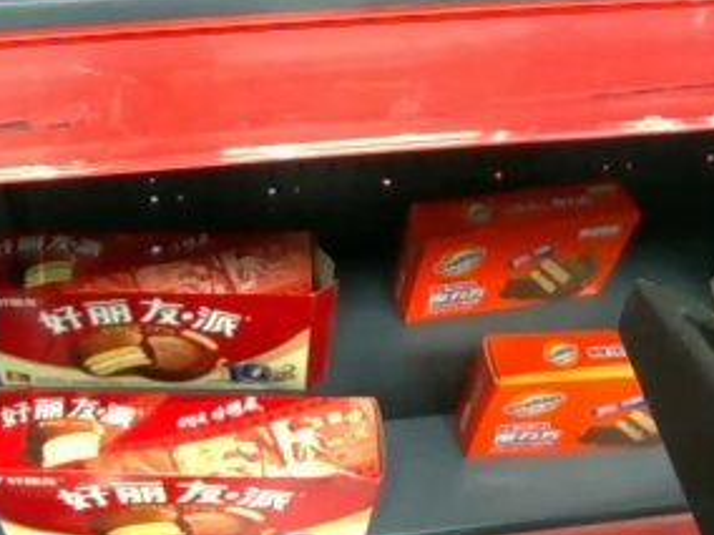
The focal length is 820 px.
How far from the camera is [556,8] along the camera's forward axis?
25.9 centimetres

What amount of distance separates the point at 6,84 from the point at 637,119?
0.201m

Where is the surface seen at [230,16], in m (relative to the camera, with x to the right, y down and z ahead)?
(-0.037, -0.072, 0.238)

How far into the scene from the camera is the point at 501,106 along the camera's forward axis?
275mm

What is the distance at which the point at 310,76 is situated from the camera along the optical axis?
25.5 centimetres

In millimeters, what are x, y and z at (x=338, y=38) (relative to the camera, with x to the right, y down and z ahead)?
(-7, -68, 250)

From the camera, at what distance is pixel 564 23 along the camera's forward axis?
26.2 centimetres

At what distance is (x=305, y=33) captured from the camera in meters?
0.246

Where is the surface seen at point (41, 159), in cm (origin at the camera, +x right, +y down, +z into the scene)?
(-9.6, -3.3, 24.1)

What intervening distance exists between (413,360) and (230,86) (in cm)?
37.3

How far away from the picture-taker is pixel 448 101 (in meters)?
0.270

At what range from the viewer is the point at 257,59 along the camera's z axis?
24.7cm

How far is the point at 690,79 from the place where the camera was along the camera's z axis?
0.284m

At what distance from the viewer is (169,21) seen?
23.4 centimetres
